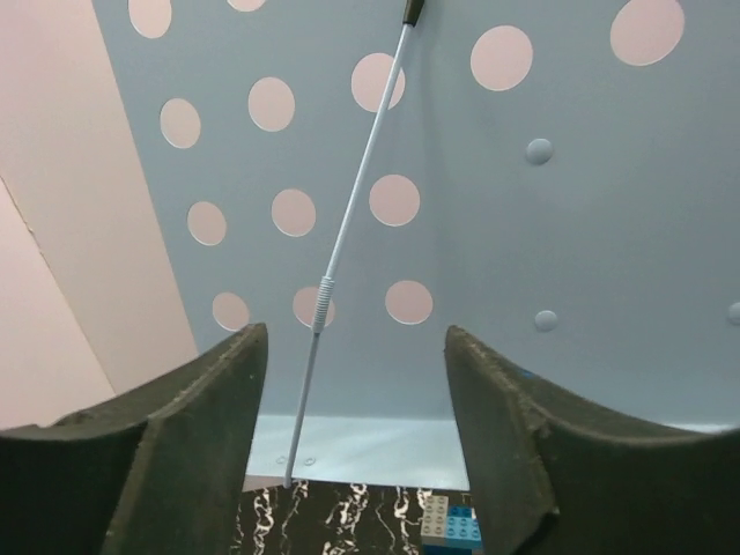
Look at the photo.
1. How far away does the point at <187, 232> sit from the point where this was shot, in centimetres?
20.1 cm
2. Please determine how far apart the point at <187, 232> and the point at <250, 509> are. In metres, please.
0.686 m
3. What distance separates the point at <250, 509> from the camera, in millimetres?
748 mm
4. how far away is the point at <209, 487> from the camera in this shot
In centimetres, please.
9.4 cm
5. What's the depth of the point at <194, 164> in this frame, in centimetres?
19.0 cm
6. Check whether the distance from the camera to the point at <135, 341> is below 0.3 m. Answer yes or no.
no
